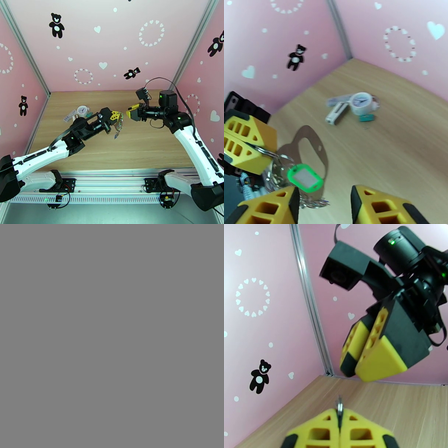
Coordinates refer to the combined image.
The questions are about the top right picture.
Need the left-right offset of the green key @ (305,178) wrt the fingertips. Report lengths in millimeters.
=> 18 to the left
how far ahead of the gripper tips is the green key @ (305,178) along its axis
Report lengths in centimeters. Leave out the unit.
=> 3.1
